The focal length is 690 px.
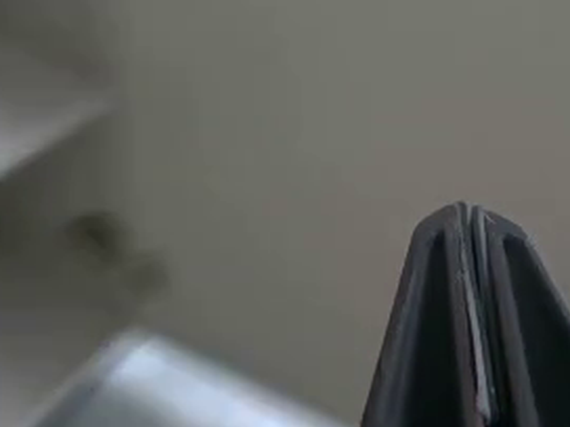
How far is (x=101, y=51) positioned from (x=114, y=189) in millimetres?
127

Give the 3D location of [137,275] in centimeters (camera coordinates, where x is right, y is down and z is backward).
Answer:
(-13.1, 5.8, -65.9)

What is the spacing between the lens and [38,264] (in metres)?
0.73

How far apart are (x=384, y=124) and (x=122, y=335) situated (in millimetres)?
374

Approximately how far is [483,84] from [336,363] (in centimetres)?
31.8

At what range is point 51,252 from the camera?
2.341 feet

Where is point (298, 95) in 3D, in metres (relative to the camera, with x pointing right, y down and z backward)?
(0.011, -0.078, -0.466)

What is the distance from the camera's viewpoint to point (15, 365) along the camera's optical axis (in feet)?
2.14

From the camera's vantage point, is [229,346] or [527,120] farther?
[229,346]

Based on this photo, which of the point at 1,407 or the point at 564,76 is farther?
the point at 1,407

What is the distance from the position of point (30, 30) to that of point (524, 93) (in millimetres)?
361

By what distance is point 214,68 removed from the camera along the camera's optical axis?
1.580 feet

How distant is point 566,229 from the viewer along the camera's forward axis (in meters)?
0.44

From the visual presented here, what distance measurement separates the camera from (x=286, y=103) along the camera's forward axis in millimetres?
475

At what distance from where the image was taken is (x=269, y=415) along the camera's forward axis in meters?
0.81

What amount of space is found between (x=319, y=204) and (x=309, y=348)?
172 millimetres

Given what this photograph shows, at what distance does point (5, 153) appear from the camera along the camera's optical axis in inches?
18.49

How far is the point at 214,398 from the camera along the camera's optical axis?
81.4cm

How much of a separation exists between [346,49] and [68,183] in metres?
0.30

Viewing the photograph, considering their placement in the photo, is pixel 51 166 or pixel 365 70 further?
pixel 51 166

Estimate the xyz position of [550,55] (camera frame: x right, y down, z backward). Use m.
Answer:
(0.152, -0.092, -0.380)
